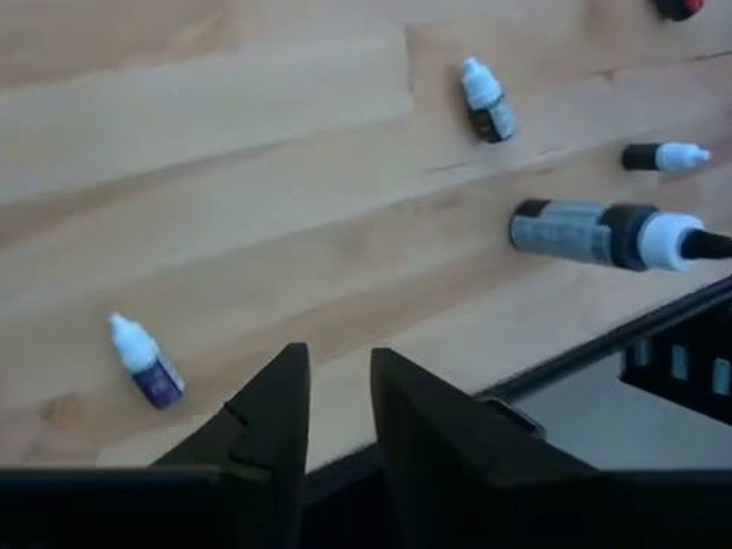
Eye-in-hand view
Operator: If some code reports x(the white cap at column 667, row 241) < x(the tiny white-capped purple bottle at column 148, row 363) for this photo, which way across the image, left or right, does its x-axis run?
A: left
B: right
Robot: A
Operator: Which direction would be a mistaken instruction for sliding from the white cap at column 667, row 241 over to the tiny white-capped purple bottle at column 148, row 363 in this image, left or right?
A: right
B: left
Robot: A
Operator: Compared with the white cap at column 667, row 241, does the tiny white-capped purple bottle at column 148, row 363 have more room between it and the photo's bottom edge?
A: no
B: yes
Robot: A
